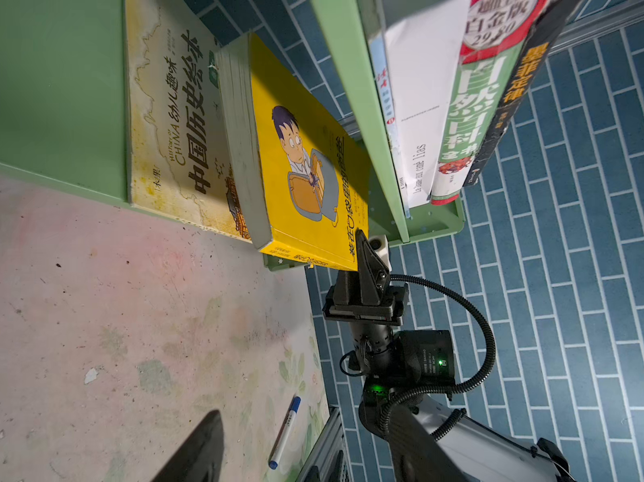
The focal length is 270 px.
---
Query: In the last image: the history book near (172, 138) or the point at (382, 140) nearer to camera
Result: Looks like the point at (382, 140).
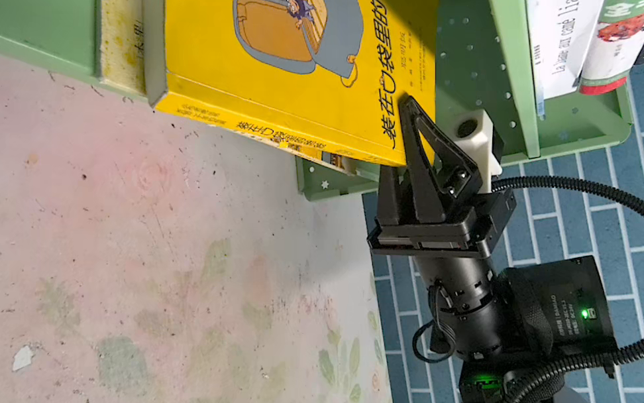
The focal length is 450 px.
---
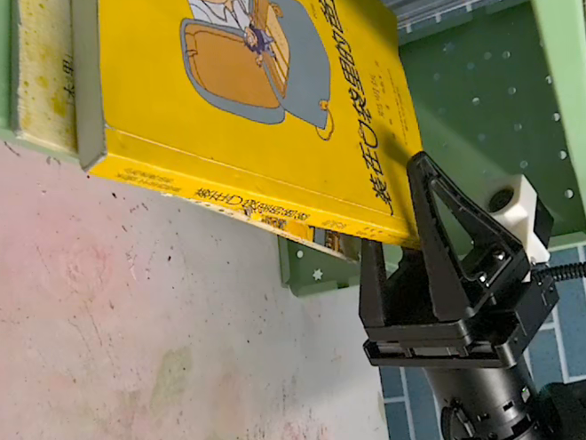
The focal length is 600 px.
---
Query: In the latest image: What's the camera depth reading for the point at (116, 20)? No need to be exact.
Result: Roughly 8 inches.
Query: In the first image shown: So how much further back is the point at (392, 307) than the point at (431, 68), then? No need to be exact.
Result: Depth difference is 7 inches.
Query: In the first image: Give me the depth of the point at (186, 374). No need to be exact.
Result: Close to 12 inches.
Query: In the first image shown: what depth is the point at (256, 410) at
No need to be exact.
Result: 17 inches, roughly.
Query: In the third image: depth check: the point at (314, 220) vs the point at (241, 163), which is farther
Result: The point at (314, 220), it's more distant.
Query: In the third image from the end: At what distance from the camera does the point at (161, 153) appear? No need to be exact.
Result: About 7 inches from the camera.
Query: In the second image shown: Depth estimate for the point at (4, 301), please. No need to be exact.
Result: Around 10 inches.
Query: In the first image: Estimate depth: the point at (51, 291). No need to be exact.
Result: Looks like 8 inches.
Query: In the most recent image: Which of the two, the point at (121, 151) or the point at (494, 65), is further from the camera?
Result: My answer is the point at (494, 65).
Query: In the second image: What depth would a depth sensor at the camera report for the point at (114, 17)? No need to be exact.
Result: Estimated at 7 inches.
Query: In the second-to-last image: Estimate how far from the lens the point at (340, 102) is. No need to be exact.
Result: Approximately 10 inches.
